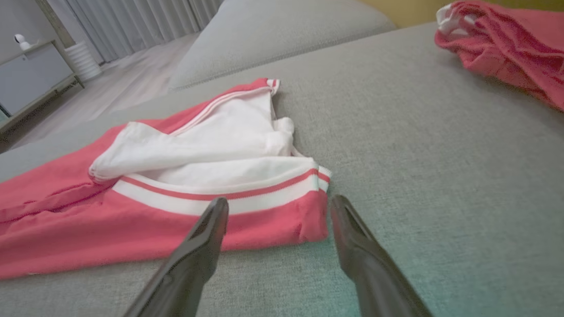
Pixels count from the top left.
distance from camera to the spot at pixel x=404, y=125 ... 7.6 inches
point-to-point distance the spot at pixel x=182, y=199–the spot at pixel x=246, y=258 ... 2.3 inches
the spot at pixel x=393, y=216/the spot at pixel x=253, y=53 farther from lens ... The spot at pixel x=253, y=53
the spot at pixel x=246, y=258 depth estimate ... 5.6 inches
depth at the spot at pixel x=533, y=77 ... 6.5 inches
